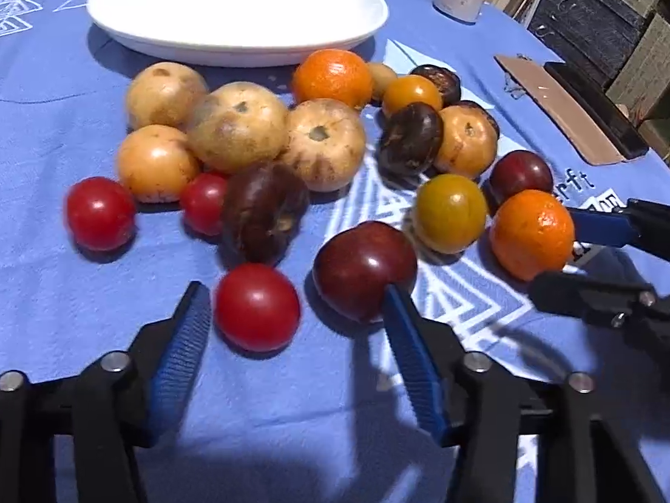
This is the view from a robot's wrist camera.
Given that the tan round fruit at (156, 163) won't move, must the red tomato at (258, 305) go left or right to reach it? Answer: left
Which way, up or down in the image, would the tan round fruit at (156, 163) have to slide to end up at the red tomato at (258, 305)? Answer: down
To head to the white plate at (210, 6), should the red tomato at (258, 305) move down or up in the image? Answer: up
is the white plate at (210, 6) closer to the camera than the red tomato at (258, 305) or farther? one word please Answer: farther
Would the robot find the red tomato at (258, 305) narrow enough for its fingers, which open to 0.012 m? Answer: no
